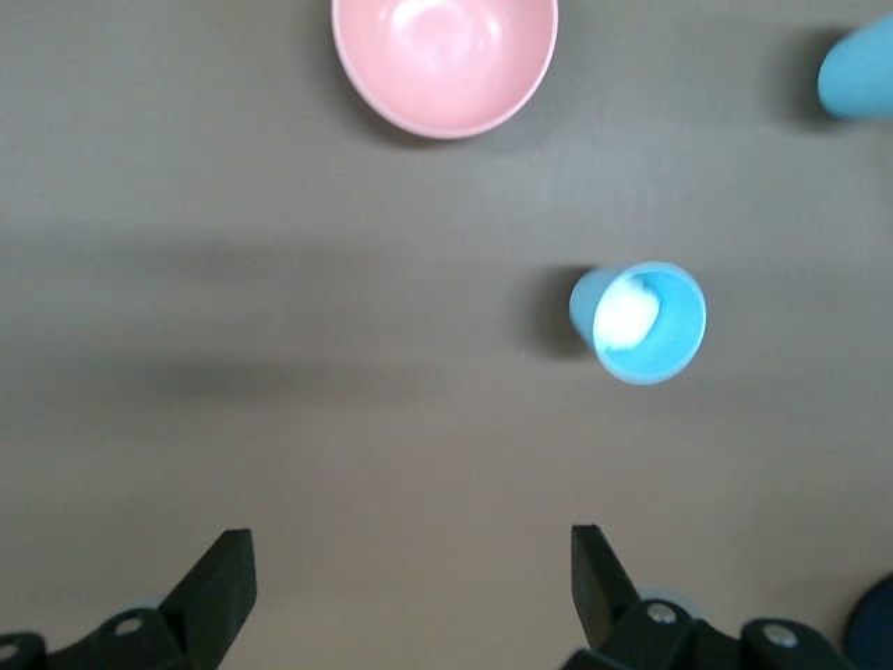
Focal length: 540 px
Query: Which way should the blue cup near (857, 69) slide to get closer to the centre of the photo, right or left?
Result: Left.
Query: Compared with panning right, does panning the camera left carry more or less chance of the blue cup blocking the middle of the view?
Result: Less.
